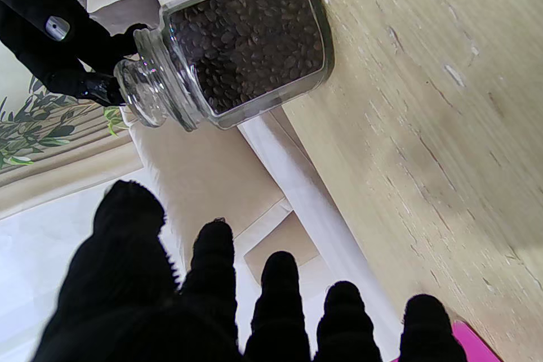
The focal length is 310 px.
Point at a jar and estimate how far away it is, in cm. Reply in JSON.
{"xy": [236, 53], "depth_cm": 23.8}
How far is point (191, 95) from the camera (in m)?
0.245
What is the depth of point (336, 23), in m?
0.260
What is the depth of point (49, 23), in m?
0.216
